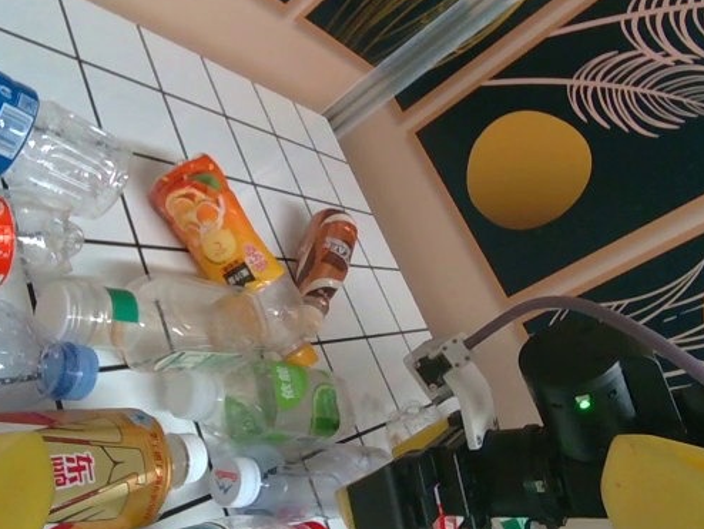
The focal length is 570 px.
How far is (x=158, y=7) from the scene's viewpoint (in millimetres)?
622

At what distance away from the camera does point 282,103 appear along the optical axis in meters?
0.83

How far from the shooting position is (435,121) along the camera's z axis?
919 mm

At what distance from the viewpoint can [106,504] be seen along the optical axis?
0.848 ft

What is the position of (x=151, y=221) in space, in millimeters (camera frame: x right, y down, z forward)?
(-171, -37, 473)

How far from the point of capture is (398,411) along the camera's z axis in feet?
2.11

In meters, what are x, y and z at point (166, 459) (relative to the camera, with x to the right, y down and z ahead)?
(-0.098, 0.103, 0.294)

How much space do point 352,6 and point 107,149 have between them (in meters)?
0.50

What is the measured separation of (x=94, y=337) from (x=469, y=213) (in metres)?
0.67

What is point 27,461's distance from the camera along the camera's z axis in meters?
0.09

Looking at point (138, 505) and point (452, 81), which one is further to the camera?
point (452, 81)

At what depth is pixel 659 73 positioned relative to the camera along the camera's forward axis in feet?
2.51

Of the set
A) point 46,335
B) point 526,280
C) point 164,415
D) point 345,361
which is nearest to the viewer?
point 46,335

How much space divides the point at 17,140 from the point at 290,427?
0.27 meters

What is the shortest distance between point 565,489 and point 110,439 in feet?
0.88

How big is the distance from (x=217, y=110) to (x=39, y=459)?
0.62m

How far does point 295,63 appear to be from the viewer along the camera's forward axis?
2.693ft

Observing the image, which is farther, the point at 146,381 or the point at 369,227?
the point at 369,227

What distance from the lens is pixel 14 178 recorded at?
35.5 cm

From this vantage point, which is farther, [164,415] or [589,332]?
[164,415]

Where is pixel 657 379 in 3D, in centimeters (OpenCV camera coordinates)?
(16.2, 6.1, 30.8)

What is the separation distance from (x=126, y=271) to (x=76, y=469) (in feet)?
0.66

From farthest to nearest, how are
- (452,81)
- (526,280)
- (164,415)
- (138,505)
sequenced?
1. (452,81)
2. (526,280)
3. (164,415)
4. (138,505)
